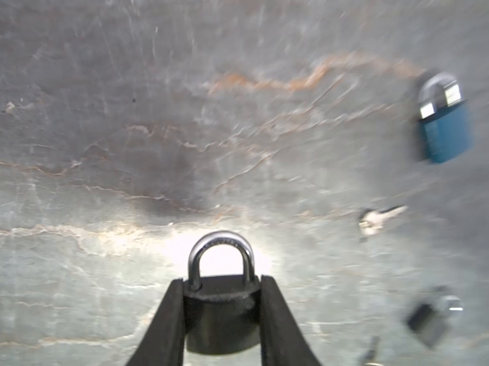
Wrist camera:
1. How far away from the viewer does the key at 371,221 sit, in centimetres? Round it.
18
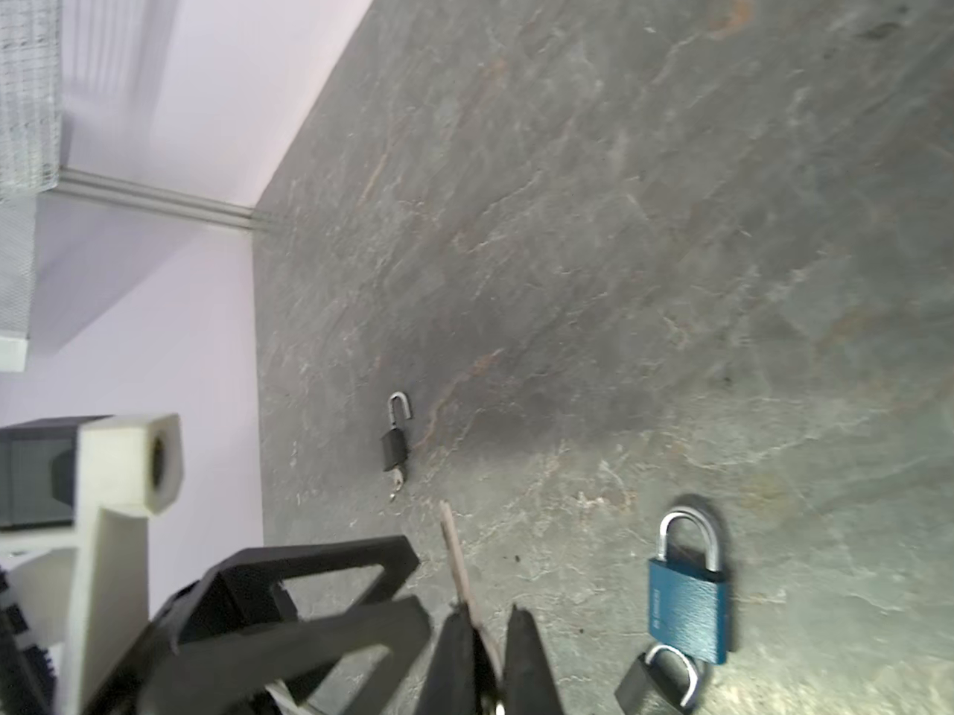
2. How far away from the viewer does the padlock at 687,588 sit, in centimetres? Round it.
24
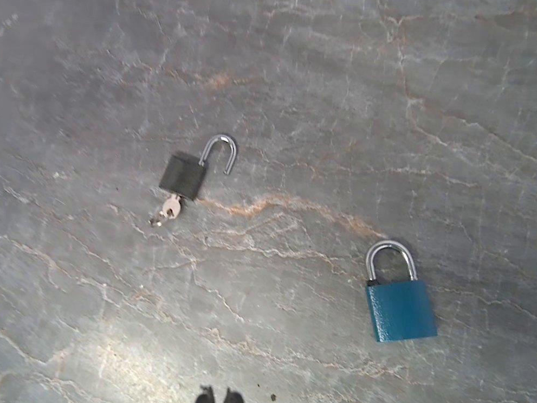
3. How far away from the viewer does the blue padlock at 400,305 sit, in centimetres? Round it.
24
